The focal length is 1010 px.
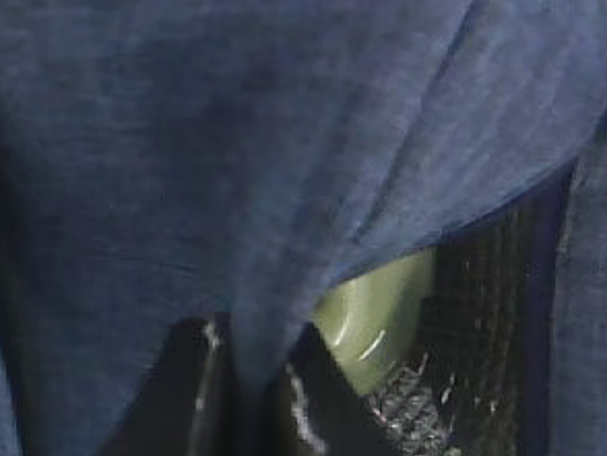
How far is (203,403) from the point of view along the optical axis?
96 mm

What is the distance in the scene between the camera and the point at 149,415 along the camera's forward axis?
94mm

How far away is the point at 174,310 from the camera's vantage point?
0.443 ft

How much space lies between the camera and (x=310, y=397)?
0.099 metres

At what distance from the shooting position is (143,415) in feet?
0.309
